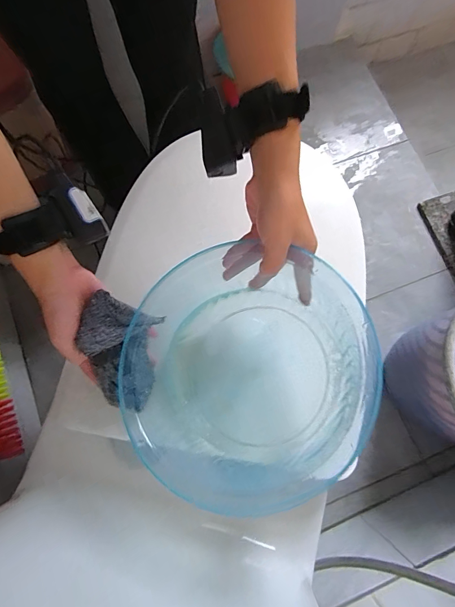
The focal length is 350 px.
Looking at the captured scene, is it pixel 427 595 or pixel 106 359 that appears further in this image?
pixel 427 595

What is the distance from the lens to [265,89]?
11.11 inches

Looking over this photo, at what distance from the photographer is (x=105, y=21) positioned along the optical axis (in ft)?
1.670

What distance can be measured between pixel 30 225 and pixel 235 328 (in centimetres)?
23.0

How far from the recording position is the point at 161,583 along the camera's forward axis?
15.89 inches

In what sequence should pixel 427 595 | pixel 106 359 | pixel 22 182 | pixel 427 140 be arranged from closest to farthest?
pixel 22 182 → pixel 106 359 → pixel 427 595 → pixel 427 140

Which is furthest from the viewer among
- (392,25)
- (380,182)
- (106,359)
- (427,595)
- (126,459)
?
(392,25)

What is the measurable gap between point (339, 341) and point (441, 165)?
125.4 centimetres

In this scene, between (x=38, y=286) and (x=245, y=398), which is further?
(x=245, y=398)

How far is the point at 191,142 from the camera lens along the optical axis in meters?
0.504

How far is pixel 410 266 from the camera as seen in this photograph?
96.3 centimetres

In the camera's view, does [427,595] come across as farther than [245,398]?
Yes

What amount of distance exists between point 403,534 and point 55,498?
25.83 inches

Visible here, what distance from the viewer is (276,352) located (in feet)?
1.274

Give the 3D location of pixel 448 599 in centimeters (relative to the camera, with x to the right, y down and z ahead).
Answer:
(31.4, 42.1, 50.0)

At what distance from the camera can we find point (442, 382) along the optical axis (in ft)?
1.958

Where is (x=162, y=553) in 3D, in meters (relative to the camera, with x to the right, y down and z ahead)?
(-0.076, 0.291, 0.410)

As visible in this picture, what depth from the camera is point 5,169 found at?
306mm

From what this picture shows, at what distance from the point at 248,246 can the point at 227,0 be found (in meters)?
0.197

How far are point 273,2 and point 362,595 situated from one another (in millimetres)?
775

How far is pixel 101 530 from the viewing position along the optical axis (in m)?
0.400

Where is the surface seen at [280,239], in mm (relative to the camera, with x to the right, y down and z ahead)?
(47, -57, 312)

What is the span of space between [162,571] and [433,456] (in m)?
0.720
